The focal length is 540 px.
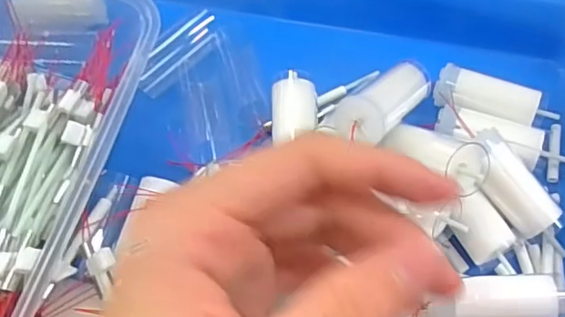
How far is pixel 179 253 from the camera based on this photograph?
0.129 metres

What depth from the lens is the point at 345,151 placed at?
139 millimetres

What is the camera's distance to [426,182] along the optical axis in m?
0.142

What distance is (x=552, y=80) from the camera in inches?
10.18

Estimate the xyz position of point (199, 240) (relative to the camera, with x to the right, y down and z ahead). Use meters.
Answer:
(-0.019, 0.020, 0.131)

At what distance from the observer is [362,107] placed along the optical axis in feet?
0.681

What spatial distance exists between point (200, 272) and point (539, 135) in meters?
0.172

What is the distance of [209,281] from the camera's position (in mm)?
131

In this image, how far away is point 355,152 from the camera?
0.457 ft

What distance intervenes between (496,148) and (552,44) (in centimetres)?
8.3

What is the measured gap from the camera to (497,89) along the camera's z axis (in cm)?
24.4

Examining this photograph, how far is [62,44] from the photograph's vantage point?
0.919 feet

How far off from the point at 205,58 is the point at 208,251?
167 millimetres

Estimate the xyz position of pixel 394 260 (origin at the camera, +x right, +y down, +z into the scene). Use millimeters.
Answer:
(26, 24, 123)

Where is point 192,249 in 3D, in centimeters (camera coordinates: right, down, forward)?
(-2.0, 2.2, 13.0)

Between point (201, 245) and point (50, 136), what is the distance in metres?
0.120

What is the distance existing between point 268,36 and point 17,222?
0.147m
